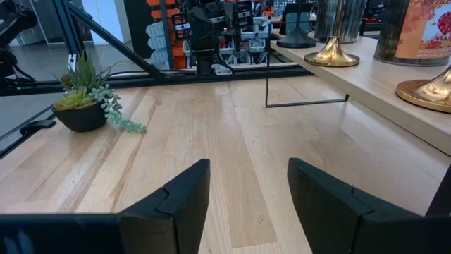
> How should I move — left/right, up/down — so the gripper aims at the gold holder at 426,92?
right by 141 mm, then up by 22 mm
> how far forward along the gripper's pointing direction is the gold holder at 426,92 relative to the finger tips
75 mm
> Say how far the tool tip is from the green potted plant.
432 mm
